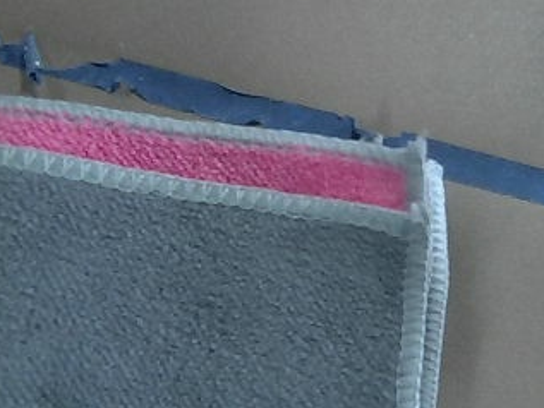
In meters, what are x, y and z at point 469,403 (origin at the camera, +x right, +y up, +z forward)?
(0.053, -0.054, 0.212)

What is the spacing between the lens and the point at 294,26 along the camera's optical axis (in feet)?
0.73

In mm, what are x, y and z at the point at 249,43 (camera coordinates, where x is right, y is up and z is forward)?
(-6, 45, 223)

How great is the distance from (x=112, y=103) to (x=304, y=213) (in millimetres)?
61

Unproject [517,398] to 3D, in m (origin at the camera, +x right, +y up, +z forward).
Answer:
(0.066, -0.053, 0.212)

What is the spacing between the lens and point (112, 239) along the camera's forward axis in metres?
0.21

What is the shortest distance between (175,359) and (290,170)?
0.06 m

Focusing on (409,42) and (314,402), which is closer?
(314,402)

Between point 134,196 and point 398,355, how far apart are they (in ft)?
0.26

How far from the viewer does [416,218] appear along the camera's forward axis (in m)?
0.20

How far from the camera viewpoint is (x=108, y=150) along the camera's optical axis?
0.702 feet

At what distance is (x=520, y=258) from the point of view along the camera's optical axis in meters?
0.22

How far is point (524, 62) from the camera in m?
0.22

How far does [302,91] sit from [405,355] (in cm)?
7.7

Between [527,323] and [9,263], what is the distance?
5.39 inches

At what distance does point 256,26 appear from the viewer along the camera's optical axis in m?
0.22

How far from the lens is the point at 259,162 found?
0.21 metres

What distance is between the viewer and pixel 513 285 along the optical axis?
215 millimetres
